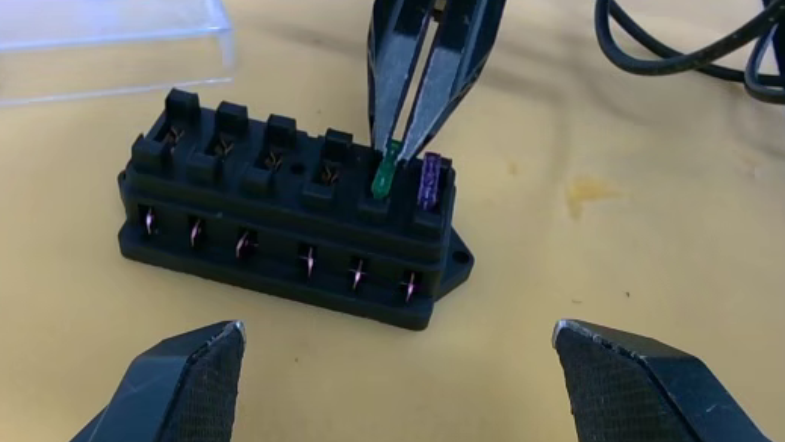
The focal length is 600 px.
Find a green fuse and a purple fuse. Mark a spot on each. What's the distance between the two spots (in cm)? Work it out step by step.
Green fuse: at (384, 173), depth ≈ 16.5 cm
Purple fuse: at (431, 159), depth ≈ 16.4 cm
Offset in the image plane ≈ 1.3 cm
Depth offset = 16.5 − 16.4 = 0.1 cm
Distance = √(offset in the image plane² + depth offset²) = √(1.3² + 0.1²) = 1.3 cm
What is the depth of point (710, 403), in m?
0.066
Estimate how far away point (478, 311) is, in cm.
18.4
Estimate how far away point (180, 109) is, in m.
0.172
